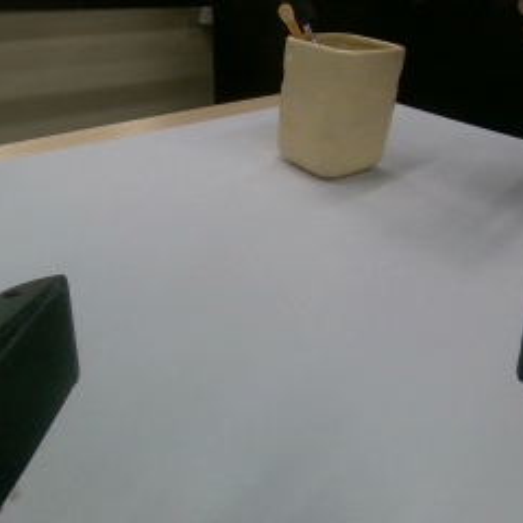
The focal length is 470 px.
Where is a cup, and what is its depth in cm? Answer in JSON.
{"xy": [341, 70], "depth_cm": 37.1}
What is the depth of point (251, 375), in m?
0.227
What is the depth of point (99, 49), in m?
1.527
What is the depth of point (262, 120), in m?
0.564
